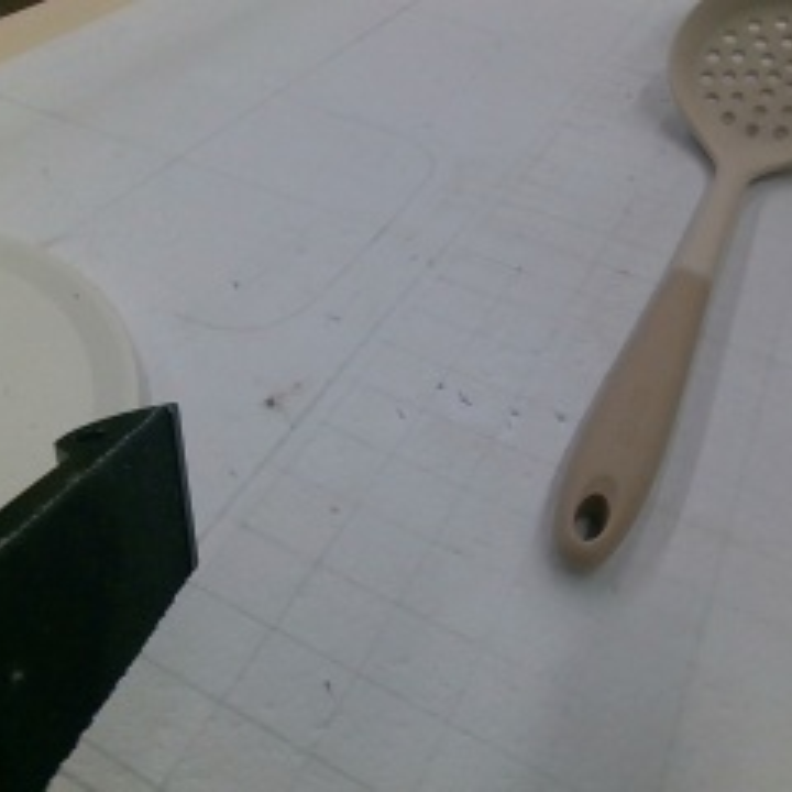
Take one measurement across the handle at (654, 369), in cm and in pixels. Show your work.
Physical span ~ 2.2 cm
Edges: (617, 354), (684, 381)
Apparent span = sqrt((684 - 617)**2 + (381 - 354)**2) = 72 px
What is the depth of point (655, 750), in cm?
16.1
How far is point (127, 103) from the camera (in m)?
0.339
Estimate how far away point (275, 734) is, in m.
0.157
